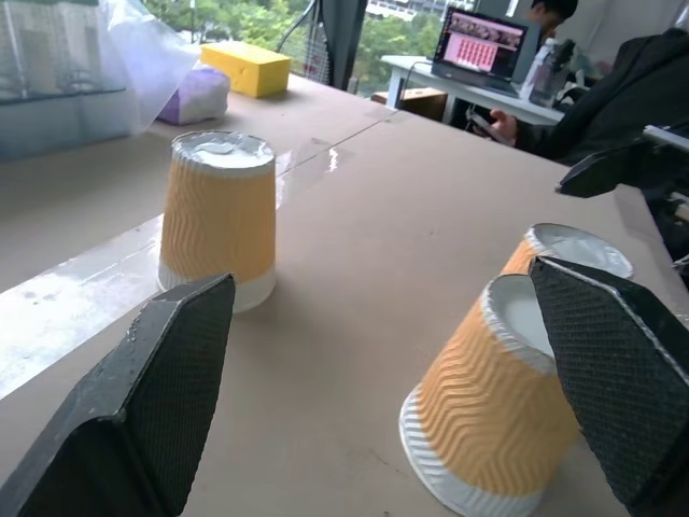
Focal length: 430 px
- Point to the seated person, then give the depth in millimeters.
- (635, 77), 897 mm
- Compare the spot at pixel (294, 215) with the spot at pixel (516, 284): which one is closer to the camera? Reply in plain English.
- Looks like the spot at pixel (516, 284).
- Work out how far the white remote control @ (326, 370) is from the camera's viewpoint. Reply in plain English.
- I don't see any white remote control in this image.
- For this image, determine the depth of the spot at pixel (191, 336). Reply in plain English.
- About 76 mm from the camera.
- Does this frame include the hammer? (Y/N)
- N
